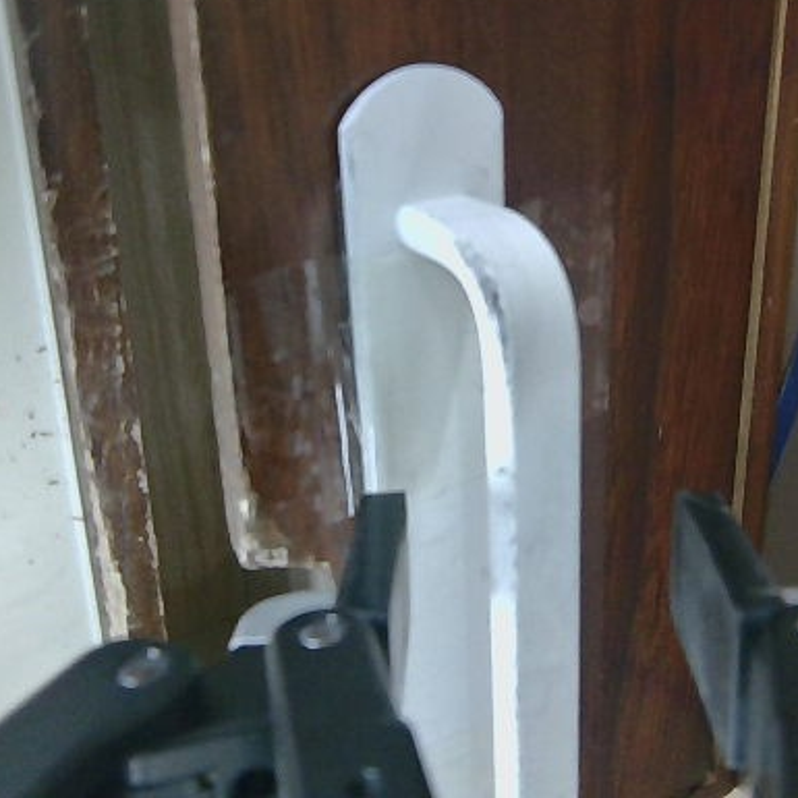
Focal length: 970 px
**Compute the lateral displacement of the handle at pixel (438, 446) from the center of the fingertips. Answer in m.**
left 0.019

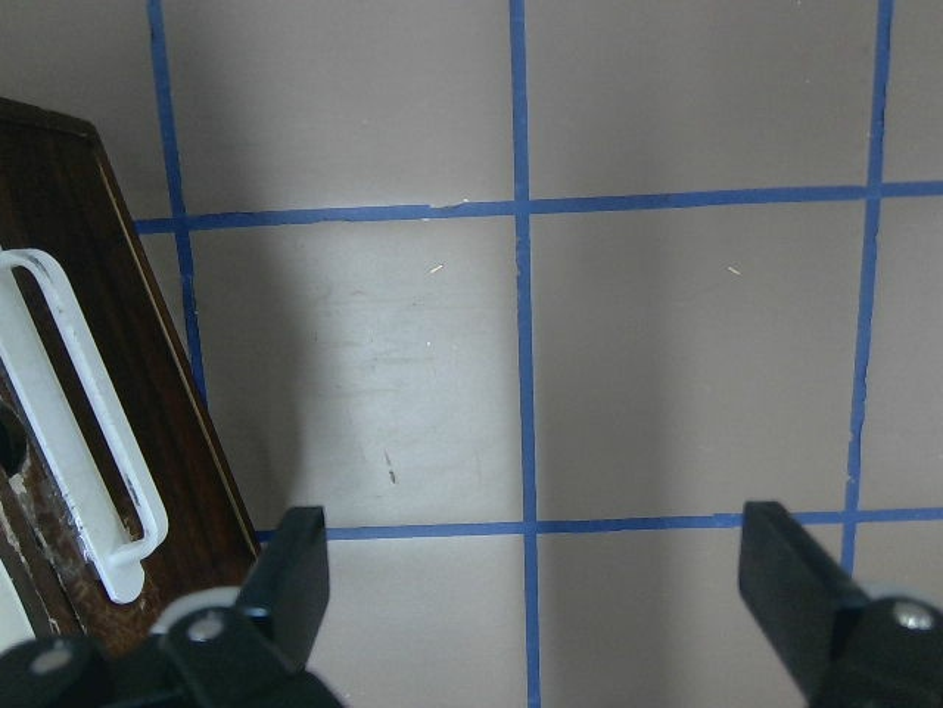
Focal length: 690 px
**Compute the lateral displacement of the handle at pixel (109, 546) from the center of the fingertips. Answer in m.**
left 0.201

